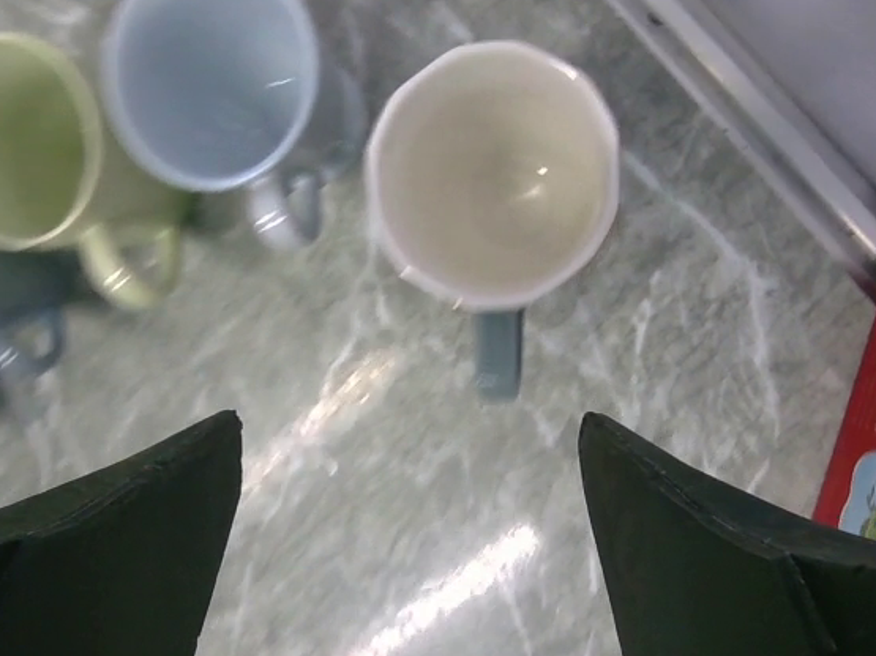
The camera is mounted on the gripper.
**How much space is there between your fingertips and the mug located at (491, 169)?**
roughly 0.195 meters

